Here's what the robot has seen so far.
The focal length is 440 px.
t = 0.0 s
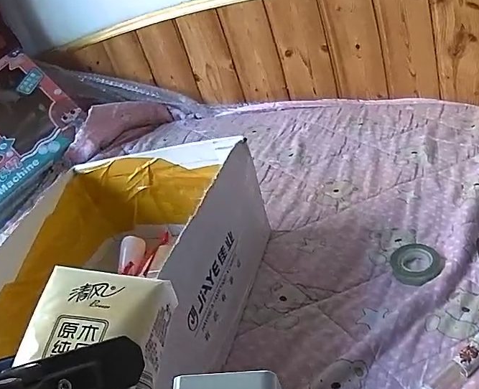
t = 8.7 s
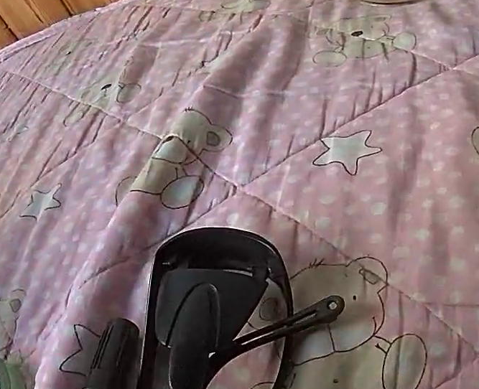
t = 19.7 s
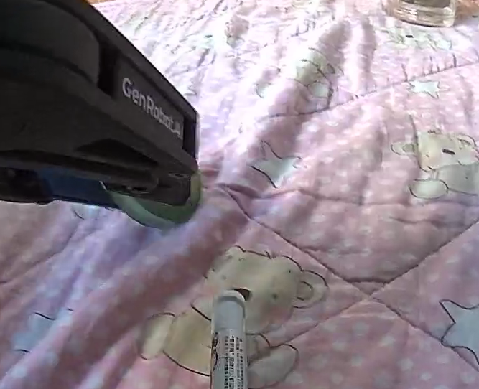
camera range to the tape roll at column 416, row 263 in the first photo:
397 mm
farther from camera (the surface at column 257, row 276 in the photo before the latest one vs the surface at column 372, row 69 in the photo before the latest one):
the surface at column 372, row 69 in the photo before the latest one
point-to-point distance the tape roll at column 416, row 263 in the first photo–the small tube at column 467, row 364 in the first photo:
128 mm
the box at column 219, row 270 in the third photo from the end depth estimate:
357 mm
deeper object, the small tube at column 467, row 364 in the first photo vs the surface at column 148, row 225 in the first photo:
the surface at column 148, row 225 in the first photo
